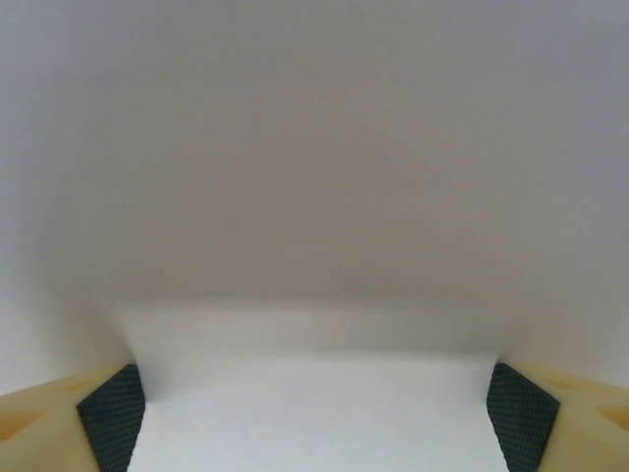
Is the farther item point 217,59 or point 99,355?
point 99,355

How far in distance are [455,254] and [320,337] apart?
0.03 metres

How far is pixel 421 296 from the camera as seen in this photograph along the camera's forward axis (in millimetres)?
81

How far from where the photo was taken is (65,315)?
0.276 ft

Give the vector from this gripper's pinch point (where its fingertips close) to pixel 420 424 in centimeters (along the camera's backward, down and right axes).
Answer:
(-0.4, 1.2, 2.6)

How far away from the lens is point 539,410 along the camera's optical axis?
7.4 centimetres

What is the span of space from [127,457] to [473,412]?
0.270 ft

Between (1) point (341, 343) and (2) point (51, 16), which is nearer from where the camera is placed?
(2) point (51, 16)

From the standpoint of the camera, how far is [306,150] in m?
0.07

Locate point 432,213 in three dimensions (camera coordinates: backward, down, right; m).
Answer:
(-0.073, -0.004, 0.023)

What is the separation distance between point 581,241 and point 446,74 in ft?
0.14

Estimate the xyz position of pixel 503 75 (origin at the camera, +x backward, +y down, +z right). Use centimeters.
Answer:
(-6.3, -2.7, 3.2)

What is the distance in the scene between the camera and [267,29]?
0.06 m

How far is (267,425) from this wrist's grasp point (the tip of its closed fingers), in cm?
1.8

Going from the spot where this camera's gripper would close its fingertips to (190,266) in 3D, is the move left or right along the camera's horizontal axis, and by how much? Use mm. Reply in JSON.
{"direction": "left", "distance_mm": 26}

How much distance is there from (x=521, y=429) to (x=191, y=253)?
0.08 metres

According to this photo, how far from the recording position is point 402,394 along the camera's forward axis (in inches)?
3.64

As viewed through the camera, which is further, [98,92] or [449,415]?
[449,415]

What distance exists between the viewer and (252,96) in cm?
6.5

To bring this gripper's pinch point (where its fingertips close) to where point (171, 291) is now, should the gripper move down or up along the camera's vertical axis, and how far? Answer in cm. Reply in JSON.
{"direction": "up", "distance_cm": 2.4}

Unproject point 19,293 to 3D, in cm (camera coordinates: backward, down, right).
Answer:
(-8.2, 1.2, -6.2)

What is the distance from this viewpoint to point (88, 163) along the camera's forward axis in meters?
0.07

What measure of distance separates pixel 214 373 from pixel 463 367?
5.8 centimetres

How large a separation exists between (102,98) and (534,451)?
10.4cm

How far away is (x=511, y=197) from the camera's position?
0.07 meters
